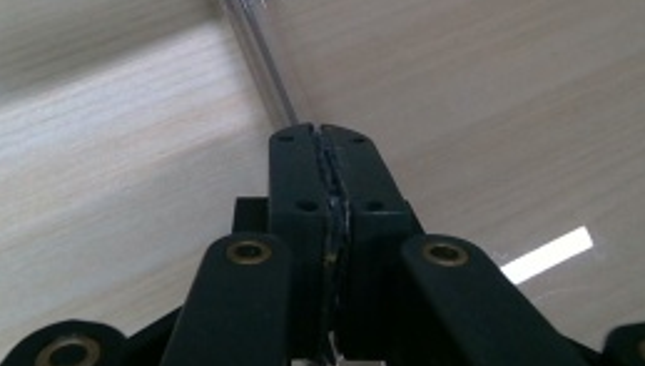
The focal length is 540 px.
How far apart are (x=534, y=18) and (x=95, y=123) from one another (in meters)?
0.108

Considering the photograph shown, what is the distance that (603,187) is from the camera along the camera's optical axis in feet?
0.445

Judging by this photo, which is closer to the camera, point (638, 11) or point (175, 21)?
point (175, 21)

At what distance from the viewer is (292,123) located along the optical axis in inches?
4.83

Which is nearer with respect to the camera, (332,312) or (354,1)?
(332,312)

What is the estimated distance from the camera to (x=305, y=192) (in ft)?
0.278

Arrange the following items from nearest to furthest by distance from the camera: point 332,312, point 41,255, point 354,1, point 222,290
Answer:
point 222,290 < point 332,312 < point 41,255 < point 354,1

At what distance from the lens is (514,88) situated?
135 mm

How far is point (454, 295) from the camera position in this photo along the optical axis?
6.8 cm

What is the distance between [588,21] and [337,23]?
6.6cm

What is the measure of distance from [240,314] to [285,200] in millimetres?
24

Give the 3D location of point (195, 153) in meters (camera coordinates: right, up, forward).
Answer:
(-0.028, 0.007, 0.117)

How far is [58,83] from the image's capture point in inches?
4.43

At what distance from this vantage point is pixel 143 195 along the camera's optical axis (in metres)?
0.114

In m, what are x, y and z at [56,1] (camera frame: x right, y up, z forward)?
(-0.059, 0.040, 0.114)

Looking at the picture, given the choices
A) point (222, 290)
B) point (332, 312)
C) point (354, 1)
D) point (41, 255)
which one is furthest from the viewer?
point (354, 1)

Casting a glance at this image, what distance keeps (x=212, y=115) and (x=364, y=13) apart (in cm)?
4.4

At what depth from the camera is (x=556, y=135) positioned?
5.32 inches

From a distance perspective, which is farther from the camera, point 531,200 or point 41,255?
point 531,200

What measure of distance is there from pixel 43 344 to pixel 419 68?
0.331ft

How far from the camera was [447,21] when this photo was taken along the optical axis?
133mm

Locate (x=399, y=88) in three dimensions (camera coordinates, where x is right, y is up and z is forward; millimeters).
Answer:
(18, 22, 129)

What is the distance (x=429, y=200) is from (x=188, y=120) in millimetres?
58
